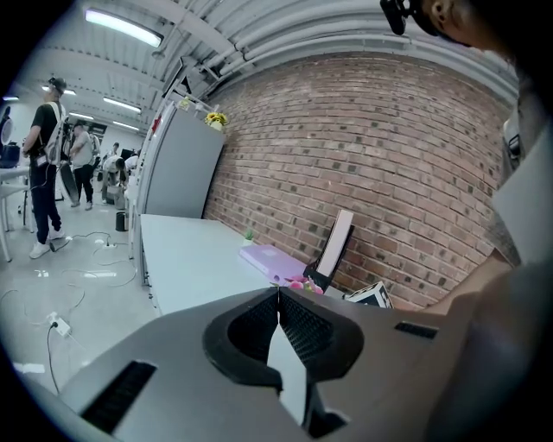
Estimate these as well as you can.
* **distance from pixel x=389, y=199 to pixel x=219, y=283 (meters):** 0.771
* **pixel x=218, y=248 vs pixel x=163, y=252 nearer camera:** pixel x=163, y=252
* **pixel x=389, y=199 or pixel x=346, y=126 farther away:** pixel x=346, y=126
